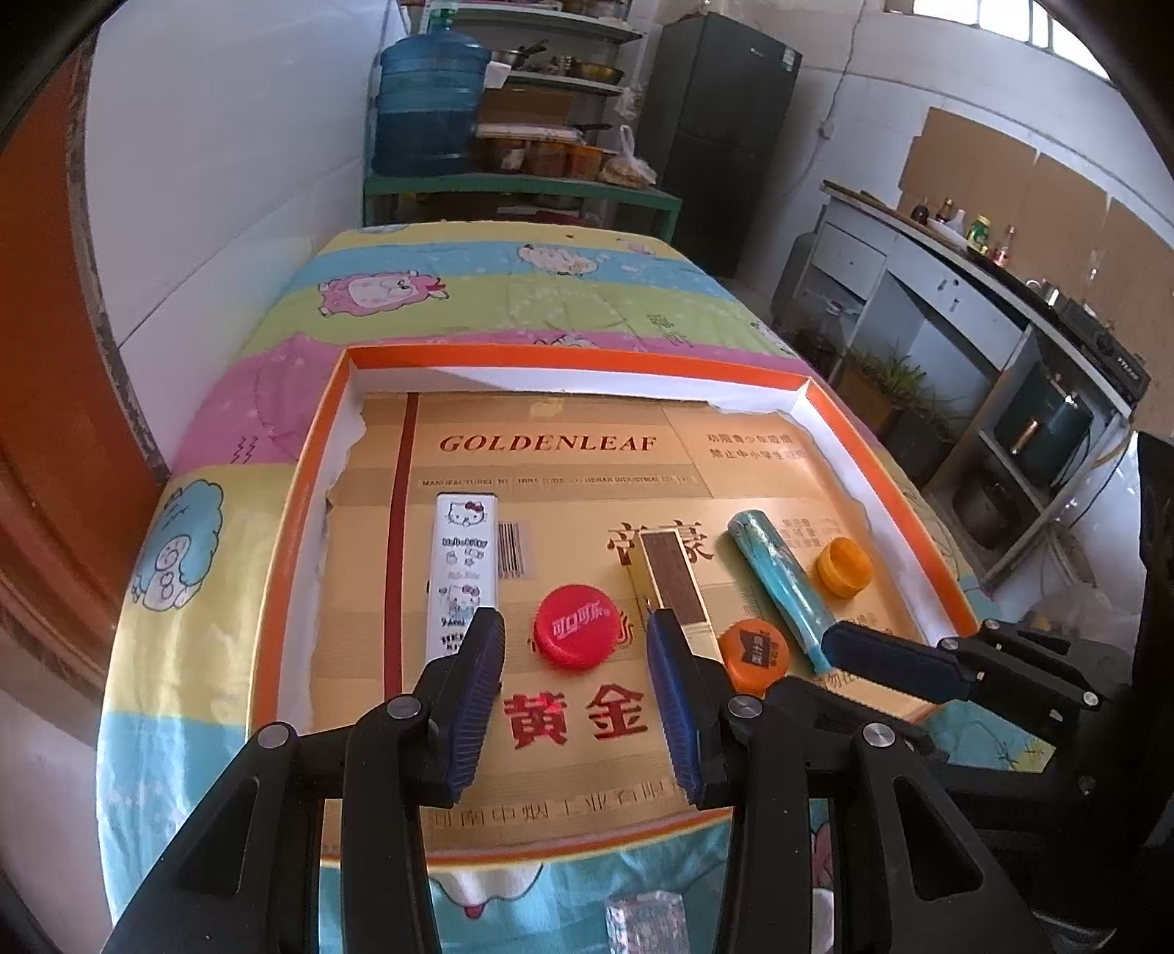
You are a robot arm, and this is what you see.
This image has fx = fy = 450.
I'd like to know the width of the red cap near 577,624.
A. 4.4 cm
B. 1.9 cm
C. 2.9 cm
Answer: C
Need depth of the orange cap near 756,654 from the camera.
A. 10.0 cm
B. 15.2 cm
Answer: B
